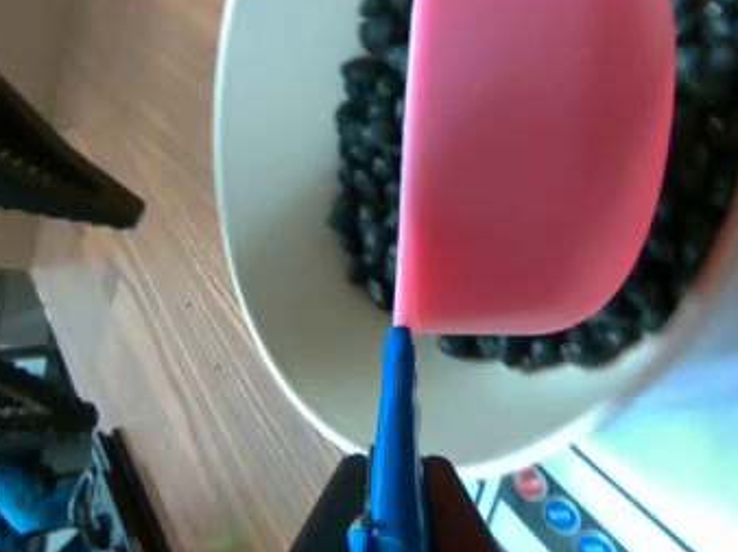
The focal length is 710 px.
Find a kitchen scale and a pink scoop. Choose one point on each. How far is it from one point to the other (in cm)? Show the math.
Kitchen scale: pixel (636, 524), depth ~ 19.1 cm
Pink scoop: pixel (540, 77), depth ~ 9.5 cm
Difference across the image ~ 11.0 cm
Depth difference = 19.1 - 9.5 = 9.6 cm
Total distance = sqrt(difference across the image**2 + depth difference**2) = sqrt(11.0**2 + 9.6**2) = 14.6 cm
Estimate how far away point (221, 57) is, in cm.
20.8
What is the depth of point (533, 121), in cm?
9.6
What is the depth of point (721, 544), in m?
0.173
